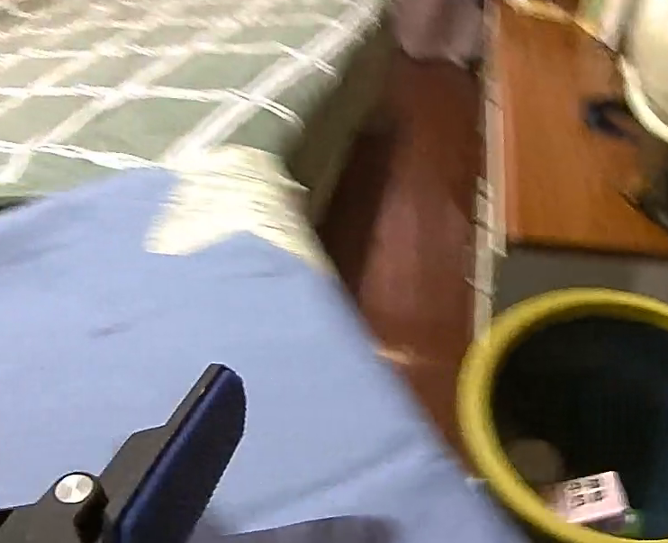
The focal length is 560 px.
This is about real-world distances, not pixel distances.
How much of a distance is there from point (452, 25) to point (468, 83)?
0.33m

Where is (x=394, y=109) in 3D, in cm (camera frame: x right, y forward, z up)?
(26.9, 248.1, 74.9)

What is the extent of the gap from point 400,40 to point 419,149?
3.073ft

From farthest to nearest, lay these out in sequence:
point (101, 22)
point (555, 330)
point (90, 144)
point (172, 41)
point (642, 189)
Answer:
point (101, 22) > point (172, 41) > point (90, 144) > point (642, 189) > point (555, 330)

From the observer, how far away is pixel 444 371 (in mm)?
1355

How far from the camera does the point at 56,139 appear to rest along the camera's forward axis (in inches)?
38.01

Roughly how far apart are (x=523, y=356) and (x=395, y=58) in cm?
275.1

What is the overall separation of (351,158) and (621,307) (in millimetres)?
1818

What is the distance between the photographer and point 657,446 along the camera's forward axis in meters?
0.43

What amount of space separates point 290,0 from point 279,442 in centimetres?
173.0

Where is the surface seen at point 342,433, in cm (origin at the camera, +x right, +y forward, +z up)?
(0.2, 28.3, -8.5)

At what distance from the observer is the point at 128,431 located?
284 millimetres

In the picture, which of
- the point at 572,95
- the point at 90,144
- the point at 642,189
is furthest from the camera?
the point at 572,95

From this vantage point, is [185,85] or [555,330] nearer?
[555,330]

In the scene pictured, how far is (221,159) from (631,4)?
1.41 meters

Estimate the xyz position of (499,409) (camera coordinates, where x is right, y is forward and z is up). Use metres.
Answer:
(0.132, 0.434, -0.116)

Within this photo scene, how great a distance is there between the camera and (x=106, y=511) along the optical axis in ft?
0.25

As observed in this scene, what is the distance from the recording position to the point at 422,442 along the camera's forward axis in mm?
277

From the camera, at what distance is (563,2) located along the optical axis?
5.178 ft

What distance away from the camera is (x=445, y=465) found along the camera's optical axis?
0.27 metres

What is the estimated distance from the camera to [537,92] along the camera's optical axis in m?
1.07

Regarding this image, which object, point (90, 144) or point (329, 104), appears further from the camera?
point (329, 104)

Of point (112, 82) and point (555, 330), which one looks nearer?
point (555, 330)
